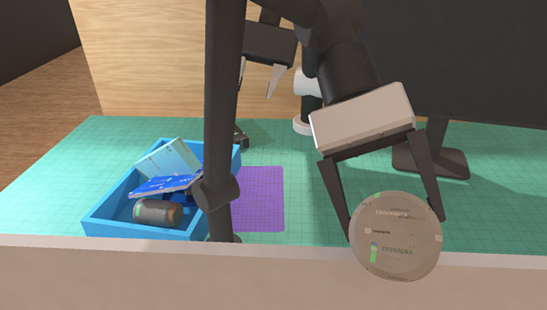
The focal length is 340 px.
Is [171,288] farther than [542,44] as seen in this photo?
No

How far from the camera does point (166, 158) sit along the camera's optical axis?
85.7 cm

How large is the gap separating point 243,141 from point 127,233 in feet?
1.617

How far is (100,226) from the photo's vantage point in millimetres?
760

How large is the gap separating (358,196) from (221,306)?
57.8 centimetres

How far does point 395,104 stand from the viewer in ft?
1.171

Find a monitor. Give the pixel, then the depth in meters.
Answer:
[460,66], 0.911 meters

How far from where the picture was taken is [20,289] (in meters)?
0.465

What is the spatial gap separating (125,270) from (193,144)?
25.50 inches

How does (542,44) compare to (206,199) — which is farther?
(542,44)

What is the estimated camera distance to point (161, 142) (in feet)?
3.485

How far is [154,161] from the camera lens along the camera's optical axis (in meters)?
0.885

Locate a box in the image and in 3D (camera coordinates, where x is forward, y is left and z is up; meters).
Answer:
[169, 161], at (0.858, 0.260, -0.015)

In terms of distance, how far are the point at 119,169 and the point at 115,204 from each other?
0.230m

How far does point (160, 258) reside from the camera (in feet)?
1.352

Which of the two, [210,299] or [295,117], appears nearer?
[210,299]

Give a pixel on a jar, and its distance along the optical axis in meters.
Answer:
(158, 212), 0.810 meters

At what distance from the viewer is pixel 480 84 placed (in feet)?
3.018

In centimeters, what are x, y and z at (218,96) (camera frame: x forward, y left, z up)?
(48.9, 7.8, 8.3)

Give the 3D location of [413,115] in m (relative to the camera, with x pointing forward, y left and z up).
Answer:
(0.347, -0.141, 0.040)
